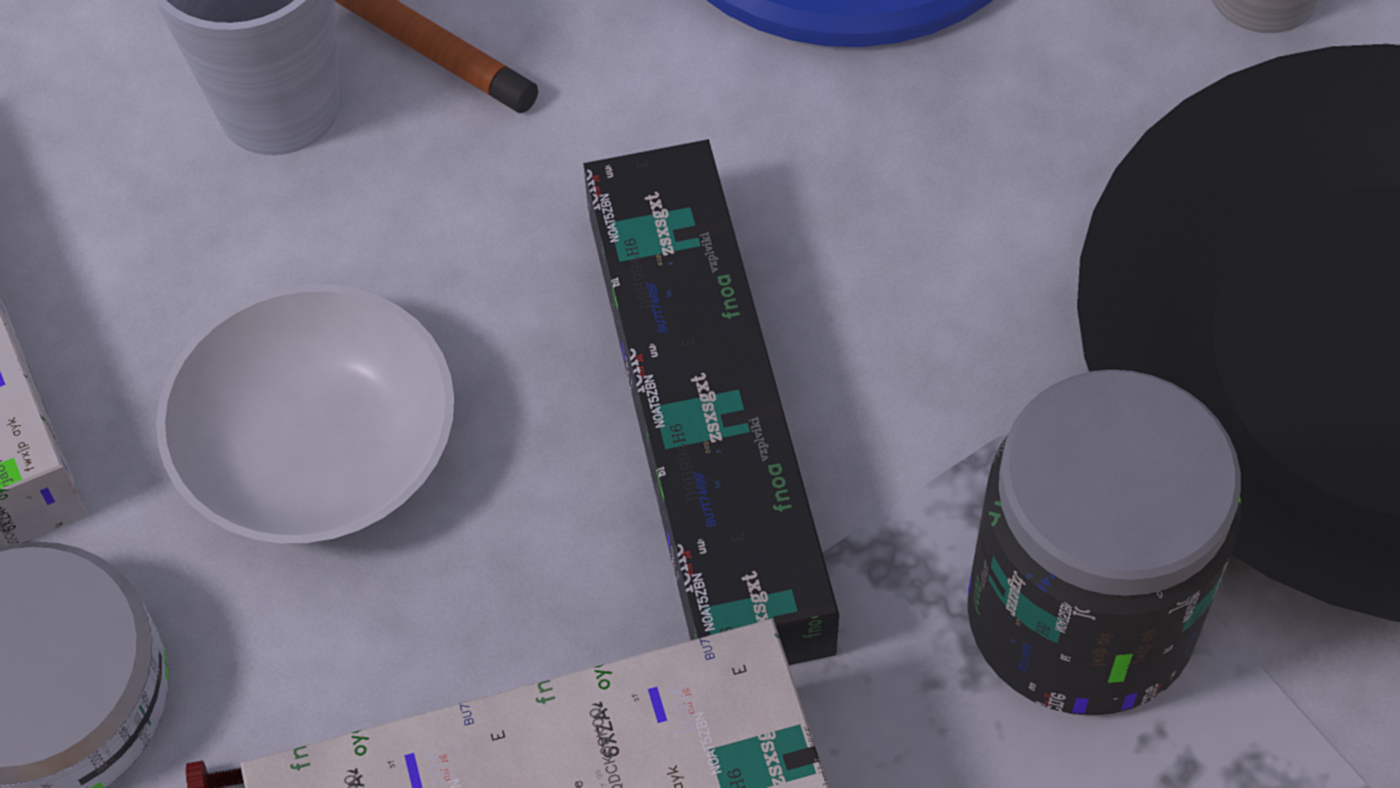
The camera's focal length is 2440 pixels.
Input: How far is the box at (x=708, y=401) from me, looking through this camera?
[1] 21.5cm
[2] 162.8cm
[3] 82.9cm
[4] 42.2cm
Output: [3] 82.9cm
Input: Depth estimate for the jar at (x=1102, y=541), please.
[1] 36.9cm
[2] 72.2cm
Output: [2] 72.2cm
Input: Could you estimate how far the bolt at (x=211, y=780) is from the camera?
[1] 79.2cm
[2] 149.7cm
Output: [1] 79.2cm
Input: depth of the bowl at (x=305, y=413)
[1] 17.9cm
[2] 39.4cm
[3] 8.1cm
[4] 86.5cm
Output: [4] 86.5cm
